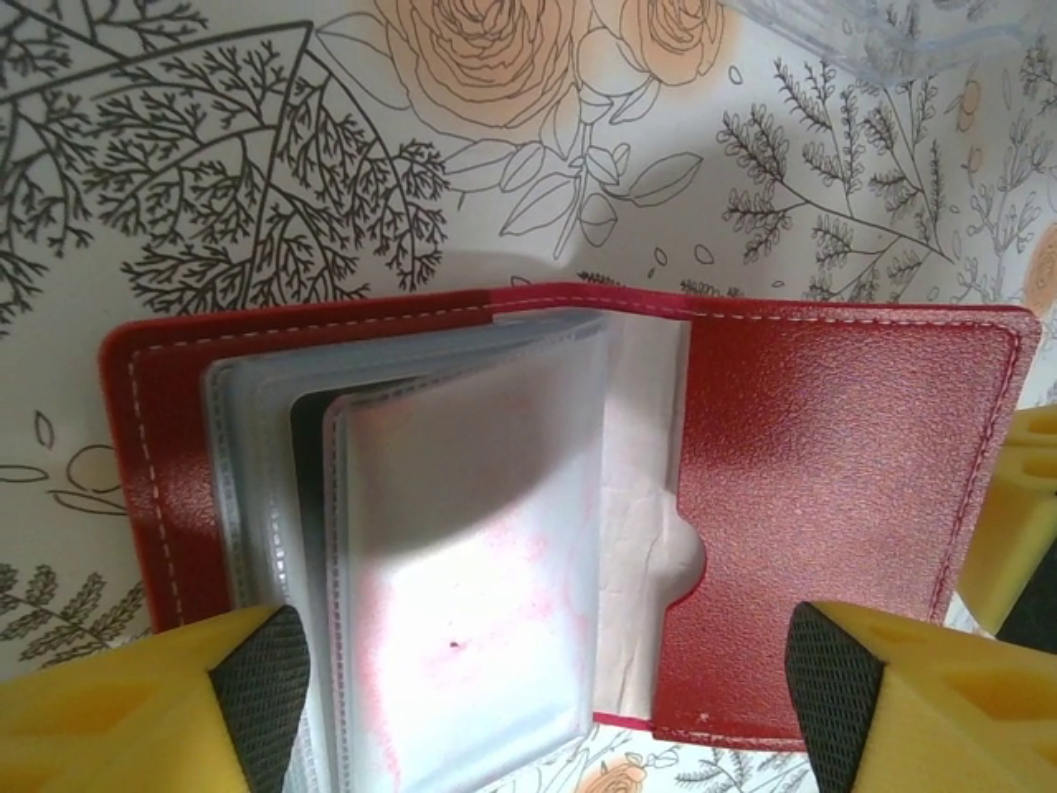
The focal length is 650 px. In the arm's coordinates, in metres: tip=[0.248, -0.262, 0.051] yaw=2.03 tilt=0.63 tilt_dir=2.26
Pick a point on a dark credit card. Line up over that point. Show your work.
Dark credit card: pixel (308, 486)
Going straight down, the gripper lands at: (482, 575)
Gap right in the image ≈ -0.025 m
Gap up in the image ≈ 0.022 m
Image right, in the arm's axes = (cos(yaw), sin(yaw)) = (cos(2.03), sin(2.03)) = (-0.443, 0.896)
Image up, in the arm's axes = (-sin(yaw), cos(yaw)) = (-0.896, -0.443)
Move = gap right × image right + gap up × image up = -0.025 × (-0.443, 0.896) + 0.022 × (-0.896, -0.443) = (-0.009, -0.032) m
New position = tip + move = (0.248, -0.262) + (-0.009, -0.032) = (0.239, -0.294) m
Length of the move = √((-0.009)² + (-0.032)²) = 0.033 m
Lined up before the move (within 0.02 m)? 0.033 ≥ 0.02, so no
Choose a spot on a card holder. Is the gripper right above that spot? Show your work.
Card holder: pixel (841, 479)
Going straight down, the gripper lands at: (482, 575)
Gap right in the image ≈ 0.064 m
Gap up in the image ≈ 0.008 m
Image right, in the arm's axes = (cos(yaw), sin(yaw)) = (cos(2.03), sin(2.03)) = (-0.443, 0.896)
Image up, in the arm's axes = (-sin(yaw), cos(yaw)) = (-0.896, -0.443)
Move = gap right × image right + gap up × image up = 0.064 × (-0.443, 0.896) + 0.008 × (-0.896, -0.443) = (-0.036, 0.054) m
New position = tip + move = (0.248, -0.262) + (-0.036, 0.054) = (0.212, -0.208) m
Length of the move = √((-0.036)² + 0.054²) = 0.065 m
Lined up (within 0.02 m)? 0.065 ≥ 0.02, so no
